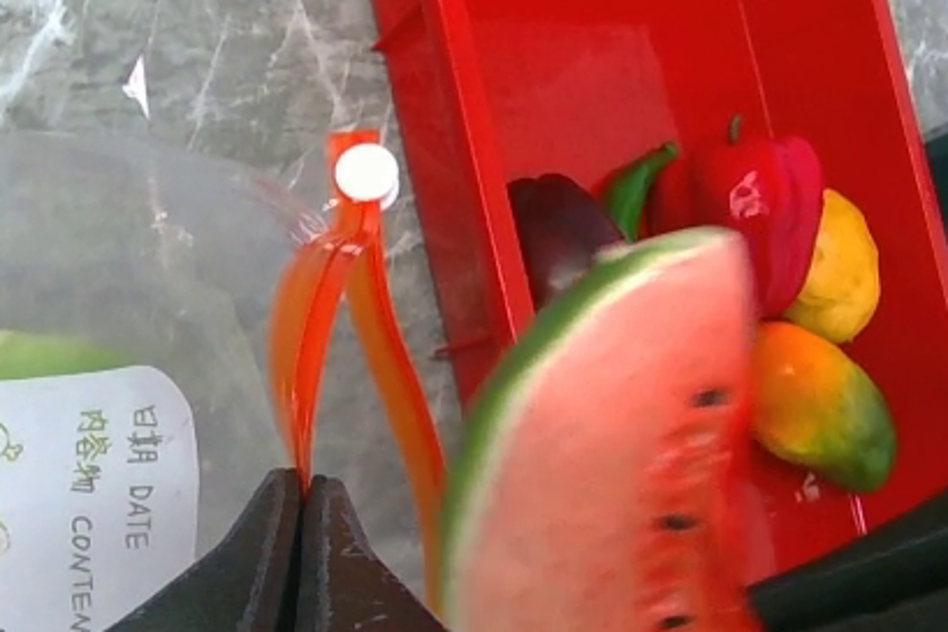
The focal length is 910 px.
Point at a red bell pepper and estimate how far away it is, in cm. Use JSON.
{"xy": [754, 186], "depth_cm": 43.2}
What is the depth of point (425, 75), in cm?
39.8
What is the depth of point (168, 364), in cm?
36.9
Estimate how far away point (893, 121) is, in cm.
48.1
